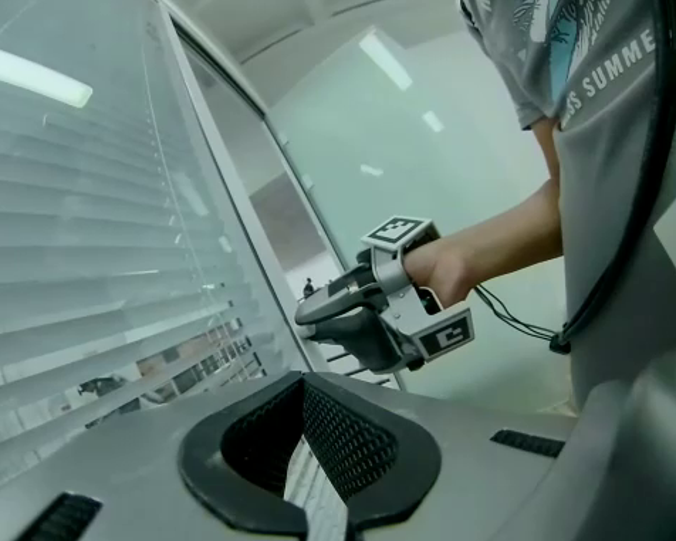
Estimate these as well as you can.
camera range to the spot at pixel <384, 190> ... 110.4 cm
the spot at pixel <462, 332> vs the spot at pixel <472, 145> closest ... The spot at pixel <462, 332>
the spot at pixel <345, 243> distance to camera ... 121.7 cm
